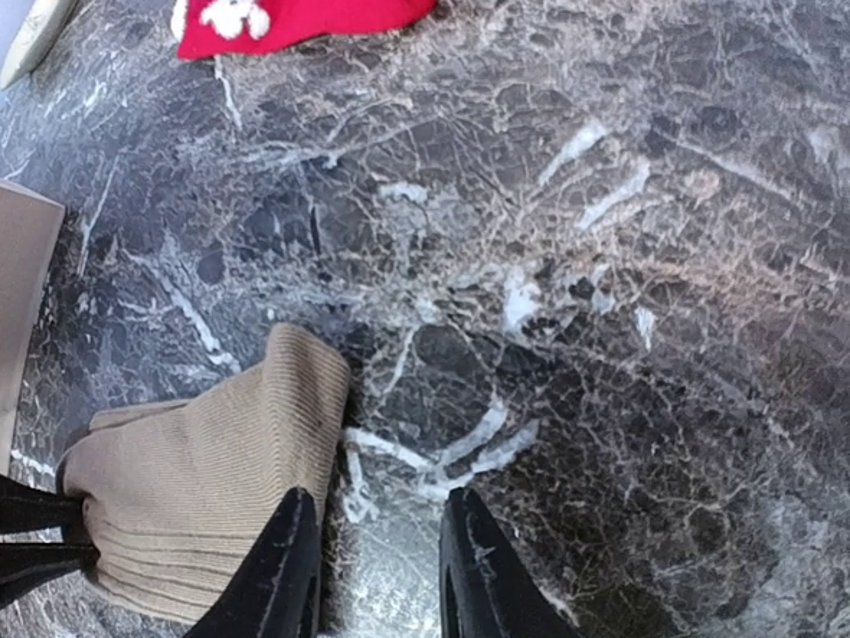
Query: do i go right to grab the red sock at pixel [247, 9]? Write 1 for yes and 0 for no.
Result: 0
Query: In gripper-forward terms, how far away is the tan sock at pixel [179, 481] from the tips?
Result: 4.6 cm
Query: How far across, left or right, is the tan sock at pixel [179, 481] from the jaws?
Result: left 7.0 cm
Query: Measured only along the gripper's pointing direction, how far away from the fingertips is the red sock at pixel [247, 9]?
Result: 16.7 cm
